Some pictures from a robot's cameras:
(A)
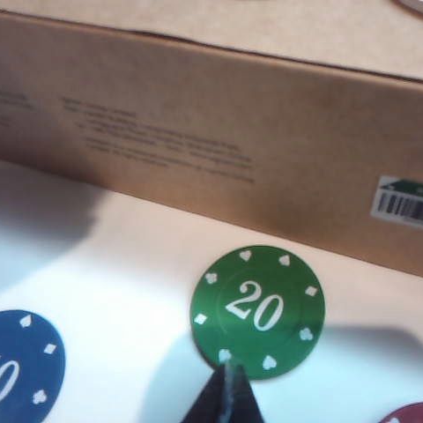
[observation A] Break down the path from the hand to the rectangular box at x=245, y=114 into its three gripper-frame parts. Right: 0.004 meters, up: 0.054 meters, forward: 0.022 meters.
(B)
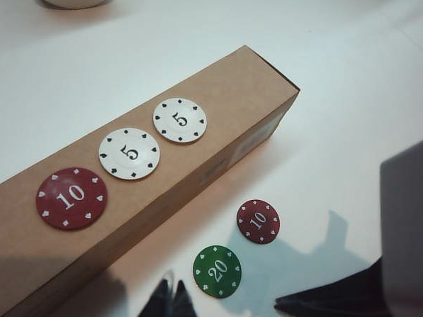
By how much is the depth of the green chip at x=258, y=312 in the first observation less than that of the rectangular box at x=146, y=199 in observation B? 0.085 meters.
